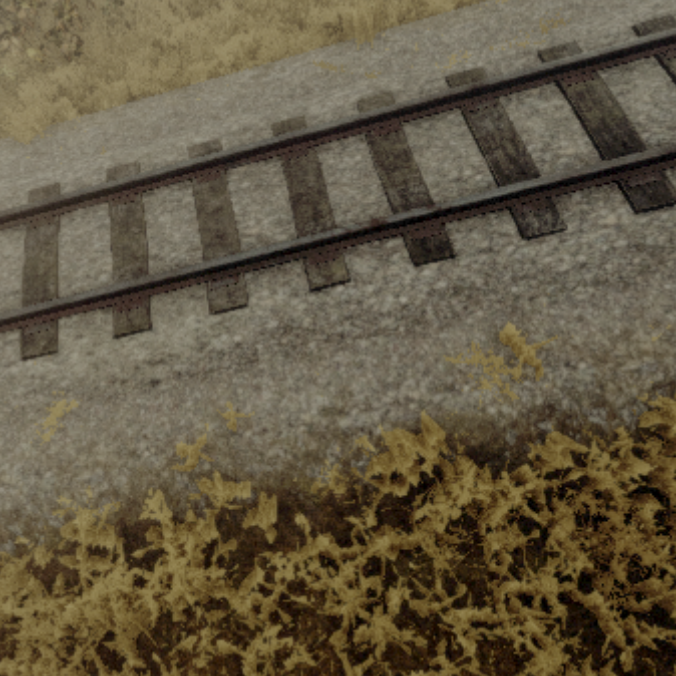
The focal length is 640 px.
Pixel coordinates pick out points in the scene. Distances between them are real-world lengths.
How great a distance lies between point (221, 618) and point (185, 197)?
4.55 m

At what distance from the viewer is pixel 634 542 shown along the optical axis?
5256mm

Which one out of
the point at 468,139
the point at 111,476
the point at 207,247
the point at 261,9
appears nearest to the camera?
the point at 111,476

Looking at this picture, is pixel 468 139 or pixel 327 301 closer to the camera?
pixel 327 301

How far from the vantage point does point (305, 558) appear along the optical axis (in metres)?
5.66

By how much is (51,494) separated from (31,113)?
549cm

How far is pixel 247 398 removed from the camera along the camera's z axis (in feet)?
19.9

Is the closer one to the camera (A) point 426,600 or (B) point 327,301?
(A) point 426,600

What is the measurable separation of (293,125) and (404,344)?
3.14 m

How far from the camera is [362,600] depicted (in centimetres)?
533

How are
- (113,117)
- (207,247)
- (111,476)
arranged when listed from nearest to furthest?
1. (111,476)
2. (207,247)
3. (113,117)

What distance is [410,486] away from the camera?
592cm

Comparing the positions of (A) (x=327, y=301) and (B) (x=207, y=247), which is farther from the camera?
(B) (x=207, y=247)

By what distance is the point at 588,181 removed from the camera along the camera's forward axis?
6748 millimetres

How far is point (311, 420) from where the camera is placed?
5.92 meters

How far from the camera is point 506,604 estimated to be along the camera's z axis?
5514 mm

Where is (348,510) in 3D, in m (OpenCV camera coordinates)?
(0.05, 1.58, 5.89)

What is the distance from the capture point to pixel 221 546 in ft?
18.8

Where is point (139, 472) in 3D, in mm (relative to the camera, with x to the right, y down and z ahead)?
(-1890, 1274, 5784)

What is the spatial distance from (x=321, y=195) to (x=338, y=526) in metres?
3.46

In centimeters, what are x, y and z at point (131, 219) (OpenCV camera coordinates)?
(-240, -135, 714)

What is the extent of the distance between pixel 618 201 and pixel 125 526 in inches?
222

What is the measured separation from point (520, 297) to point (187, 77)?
5770 millimetres
